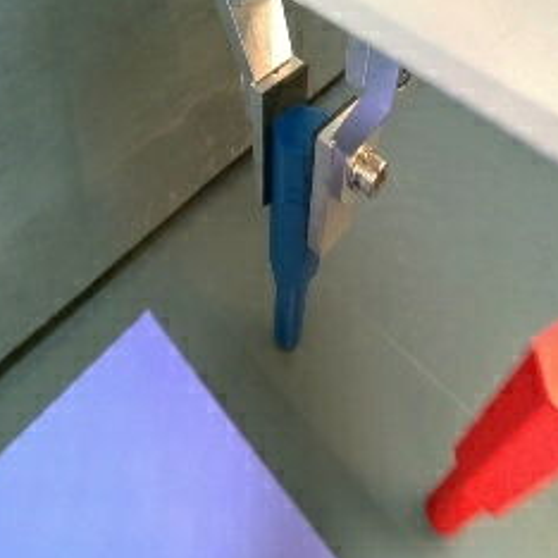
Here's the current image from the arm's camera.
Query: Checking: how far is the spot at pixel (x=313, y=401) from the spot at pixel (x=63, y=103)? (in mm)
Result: 186 mm.
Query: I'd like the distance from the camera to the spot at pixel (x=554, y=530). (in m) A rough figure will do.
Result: 0.16 m.
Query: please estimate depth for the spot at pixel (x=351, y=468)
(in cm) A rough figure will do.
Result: 17 cm.
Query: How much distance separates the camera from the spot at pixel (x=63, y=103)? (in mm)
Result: 209 mm.
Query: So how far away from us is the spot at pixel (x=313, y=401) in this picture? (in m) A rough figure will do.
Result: 0.19 m.
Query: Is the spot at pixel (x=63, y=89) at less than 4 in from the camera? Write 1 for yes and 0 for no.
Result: 0
